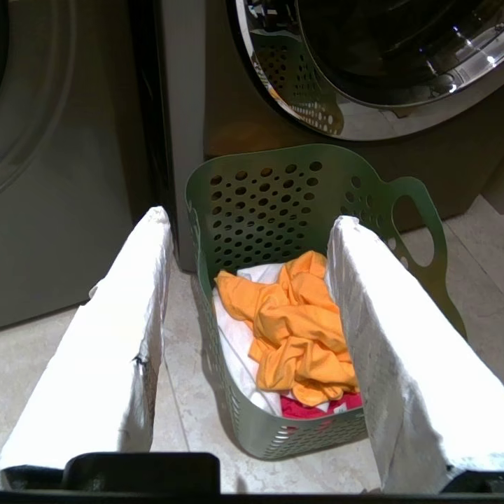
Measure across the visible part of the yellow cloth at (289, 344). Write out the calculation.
Actual size ~ 18.5 cm
Opposite edges: (274, 283), (305, 405)
Size in pixels = sqrt((305 - 274)**2 + (405 - 283)**2) = 126 px
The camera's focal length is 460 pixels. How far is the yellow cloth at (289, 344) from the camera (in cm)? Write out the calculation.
Distance = focal length * actual size / size in pixels = 460 * 18.5 / 126 = 67.5 cm
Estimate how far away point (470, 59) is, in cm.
64.0
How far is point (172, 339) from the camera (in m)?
0.81
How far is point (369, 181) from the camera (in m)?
0.65
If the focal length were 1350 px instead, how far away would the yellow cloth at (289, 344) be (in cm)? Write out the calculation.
Distance = focal length * actual size / size in pixels = 1350 * 18.5 / 126 = 198.2 cm
